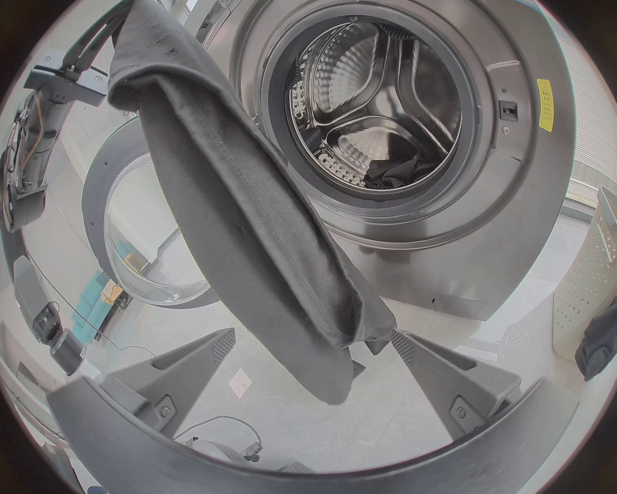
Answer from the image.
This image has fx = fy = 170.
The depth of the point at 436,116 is 28.1cm.
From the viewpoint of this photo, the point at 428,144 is 33.5cm away.
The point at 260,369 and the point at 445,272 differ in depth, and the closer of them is the point at 445,272.
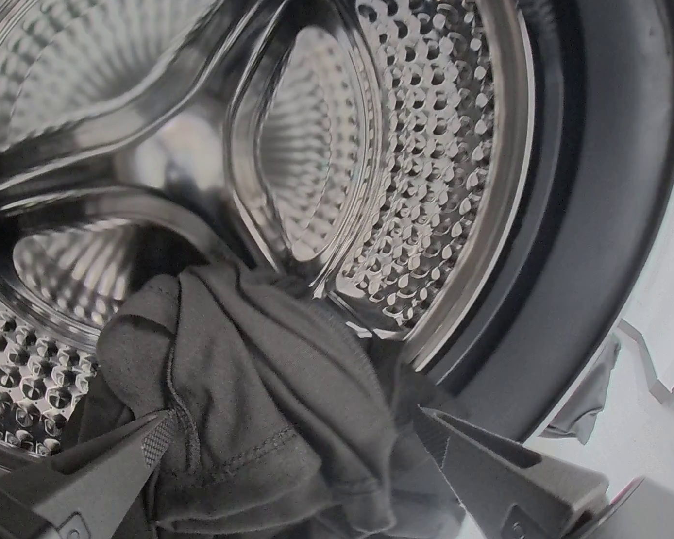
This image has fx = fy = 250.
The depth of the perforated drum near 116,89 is 13.3cm.
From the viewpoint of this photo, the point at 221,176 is 21.2cm away.
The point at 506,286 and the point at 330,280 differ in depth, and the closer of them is the point at 506,286.
